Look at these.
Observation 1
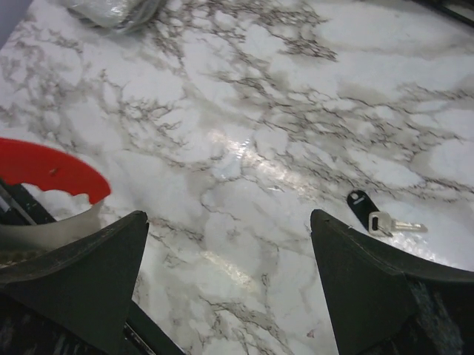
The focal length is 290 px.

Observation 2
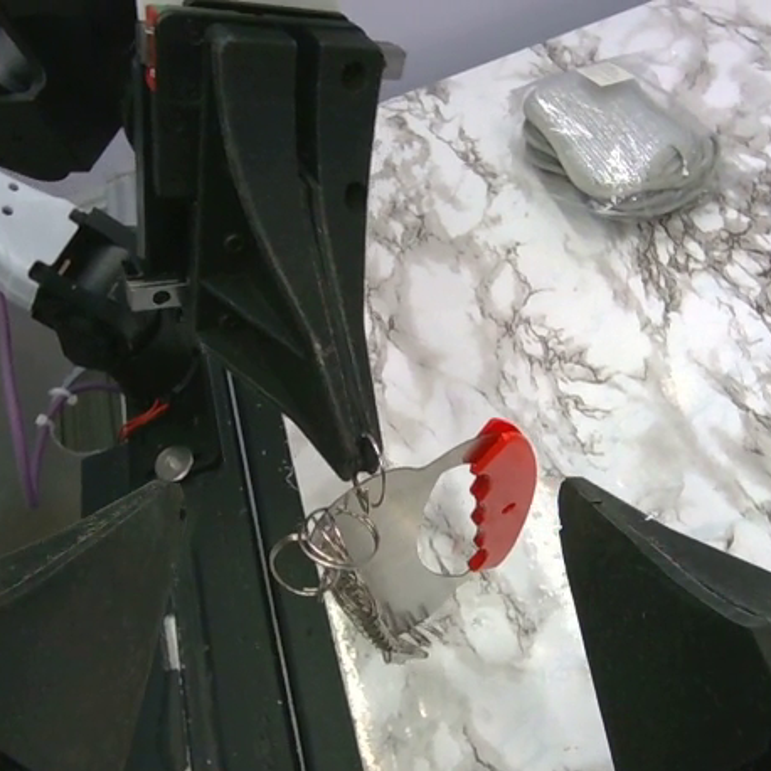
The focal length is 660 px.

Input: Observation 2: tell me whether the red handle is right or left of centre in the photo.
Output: right
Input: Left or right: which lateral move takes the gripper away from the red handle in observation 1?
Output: right
